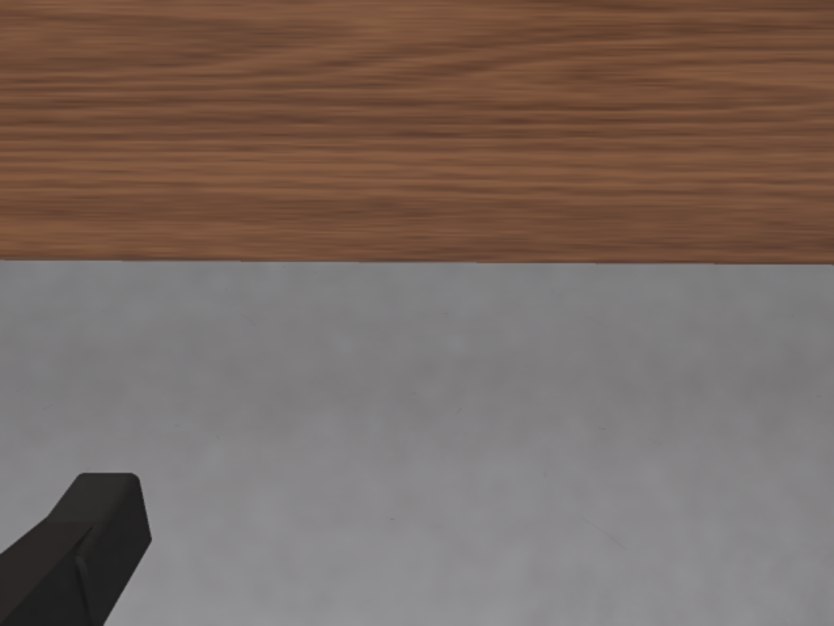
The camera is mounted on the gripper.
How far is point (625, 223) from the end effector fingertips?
approx. 14.5 centimeters
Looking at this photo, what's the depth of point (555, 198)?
approx. 25.8 centimeters
